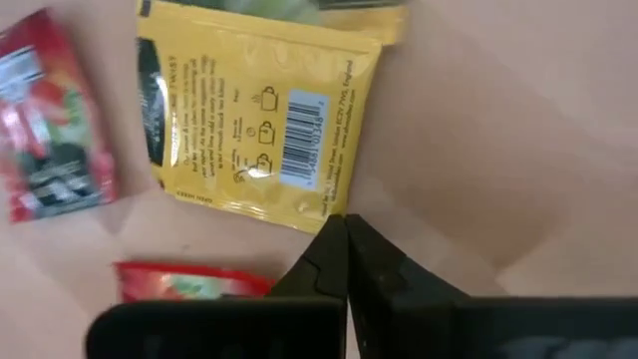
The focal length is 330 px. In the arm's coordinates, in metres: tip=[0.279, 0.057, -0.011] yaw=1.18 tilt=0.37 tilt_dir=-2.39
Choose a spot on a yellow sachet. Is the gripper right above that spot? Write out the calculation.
Yellow sachet: pixel (264, 130)
Going straight down, the gripper lands at: (348, 232)
Gap right in the picture ~ -0.026 m
Gap up in the picture ~ 0.035 m
Picture right, in the arm's axes = (cos(yaw), sin(yaw)) = (cos(1.18), sin(1.18)) = (0.381, 0.925)
Picture up, in the arm's axes = (-sin(yaw), cos(yaw)) = (-0.925, 0.381)
Move = gap right * picture right + gap up * picture up = -0.026 * (0.381, 0.925) + 0.035 * (-0.925, 0.381) = (-0.042, -0.011) m
Target = tip + move = (0.279, 0.057) + (-0.042, -0.011) = (0.237, 0.046) m
Length of the move = sqrt((-0.042)**2 + (-0.011)**2) = 0.043 m
Lined up (within 0.02 m)? 0.043 >= 0.02, so no
